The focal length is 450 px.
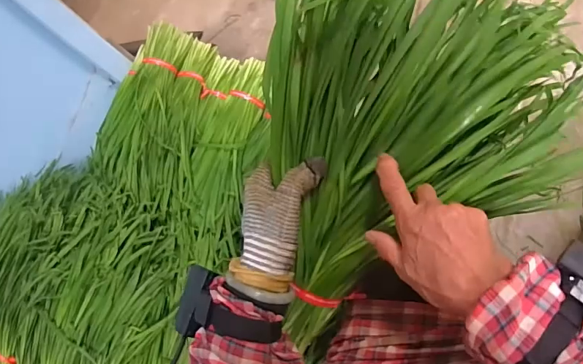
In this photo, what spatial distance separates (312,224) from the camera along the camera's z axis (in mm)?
424

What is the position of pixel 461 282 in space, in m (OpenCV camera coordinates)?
(0.124, 0.077, 0.313)

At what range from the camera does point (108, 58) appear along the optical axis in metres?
1.071

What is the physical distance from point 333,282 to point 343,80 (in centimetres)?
19.7

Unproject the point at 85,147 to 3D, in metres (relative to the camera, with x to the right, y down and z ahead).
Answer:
(-0.525, -0.077, 1.041)

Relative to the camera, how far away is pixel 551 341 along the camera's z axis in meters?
0.264

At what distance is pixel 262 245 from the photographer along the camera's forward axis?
38.8cm

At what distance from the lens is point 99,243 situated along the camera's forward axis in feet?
2.621

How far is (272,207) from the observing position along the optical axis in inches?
15.18

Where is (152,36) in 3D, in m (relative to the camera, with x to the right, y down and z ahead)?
(-0.325, -0.311, 0.935)

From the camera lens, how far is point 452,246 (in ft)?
1.071

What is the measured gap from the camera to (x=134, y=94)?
89.6 cm

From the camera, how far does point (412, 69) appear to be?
1.228ft
